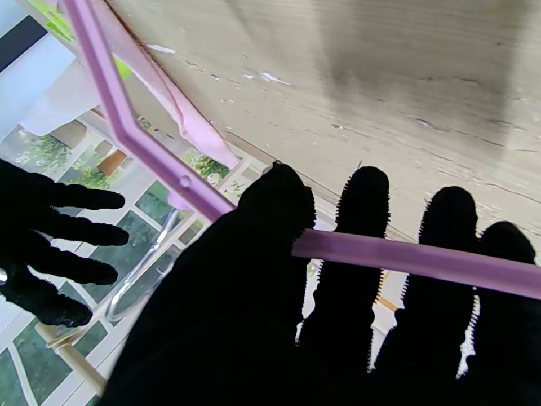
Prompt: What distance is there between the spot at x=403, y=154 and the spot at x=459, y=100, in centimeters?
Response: 6.6 cm

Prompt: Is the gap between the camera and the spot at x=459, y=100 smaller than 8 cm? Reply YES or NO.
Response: NO

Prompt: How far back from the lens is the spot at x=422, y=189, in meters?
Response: 0.228 m

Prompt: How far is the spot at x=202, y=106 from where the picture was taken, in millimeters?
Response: 384 mm

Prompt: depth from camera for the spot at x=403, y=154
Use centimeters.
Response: 20.8 cm

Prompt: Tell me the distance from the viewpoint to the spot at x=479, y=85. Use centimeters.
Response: 13.0 cm

